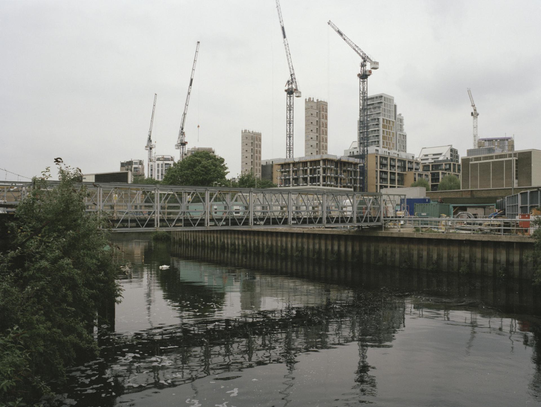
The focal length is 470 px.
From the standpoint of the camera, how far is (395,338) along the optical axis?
24.6 m

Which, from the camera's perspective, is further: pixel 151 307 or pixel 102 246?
pixel 151 307

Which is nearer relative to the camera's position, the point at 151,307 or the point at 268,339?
the point at 268,339

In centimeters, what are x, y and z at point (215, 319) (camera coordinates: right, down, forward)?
(-343, 728, 2927)

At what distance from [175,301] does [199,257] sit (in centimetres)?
3351

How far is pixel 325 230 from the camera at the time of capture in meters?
60.1

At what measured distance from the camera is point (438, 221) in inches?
2205

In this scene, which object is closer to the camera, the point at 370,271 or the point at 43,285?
the point at 43,285

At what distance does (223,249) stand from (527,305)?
5237 cm

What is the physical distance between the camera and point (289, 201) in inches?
1826

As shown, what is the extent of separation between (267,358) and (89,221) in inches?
404

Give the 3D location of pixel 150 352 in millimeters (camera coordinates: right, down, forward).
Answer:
(-5746, 7116, 22312)

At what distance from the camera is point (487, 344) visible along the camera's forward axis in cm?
2320

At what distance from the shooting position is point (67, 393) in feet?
56.9

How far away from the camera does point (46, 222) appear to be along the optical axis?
54.8 feet

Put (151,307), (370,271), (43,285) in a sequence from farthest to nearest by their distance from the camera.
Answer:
(370,271)
(151,307)
(43,285)

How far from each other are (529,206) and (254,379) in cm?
4416

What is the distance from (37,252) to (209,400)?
29.0 feet

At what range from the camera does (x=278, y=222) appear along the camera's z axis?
42781 mm

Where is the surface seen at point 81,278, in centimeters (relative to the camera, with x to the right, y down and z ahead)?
(-768, 305, 1889)

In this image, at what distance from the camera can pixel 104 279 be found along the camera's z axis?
73.6 feet

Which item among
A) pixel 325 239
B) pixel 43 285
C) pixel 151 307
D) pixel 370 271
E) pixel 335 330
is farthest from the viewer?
pixel 325 239

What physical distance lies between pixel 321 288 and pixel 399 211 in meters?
29.0
